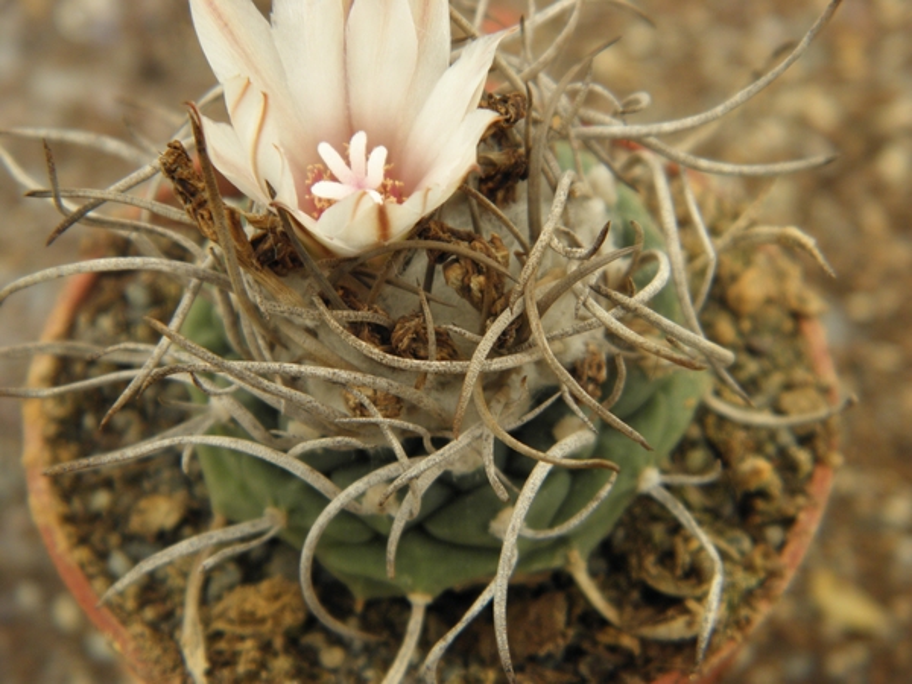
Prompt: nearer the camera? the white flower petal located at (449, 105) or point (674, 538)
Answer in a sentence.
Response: Comparing the white flower petal located at (449, 105) with point (674, 538), the nearer to the camera is the white flower petal located at (449, 105).

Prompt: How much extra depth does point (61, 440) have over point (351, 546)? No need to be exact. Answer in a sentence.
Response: Relative to the camera, point (61, 440) is deeper than point (351, 546) by 3 cm.

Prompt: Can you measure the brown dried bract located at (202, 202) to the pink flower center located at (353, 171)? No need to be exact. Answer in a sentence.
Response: In the real scene, the brown dried bract located at (202, 202) and the pink flower center located at (353, 171) are separated by 1 cm, point to point.

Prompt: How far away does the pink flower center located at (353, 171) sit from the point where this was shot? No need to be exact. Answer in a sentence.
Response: The z-distance from the camera to the pink flower center located at (353, 171) is 10 cm.

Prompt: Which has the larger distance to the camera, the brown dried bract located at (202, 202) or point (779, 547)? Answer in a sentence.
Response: Comparing how far the brown dried bract located at (202, 202) and point (779, 547) are from the camera, the farther is point (779, 547).

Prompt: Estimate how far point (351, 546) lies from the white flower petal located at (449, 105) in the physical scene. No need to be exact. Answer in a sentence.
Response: As the crow flies, the white flower petal located at (449, 105) to point (351, 546) is 4 cm.

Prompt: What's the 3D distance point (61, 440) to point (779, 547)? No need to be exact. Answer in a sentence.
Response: Point (61, 440) and point (779, 547) sit about 8 cm from each other.

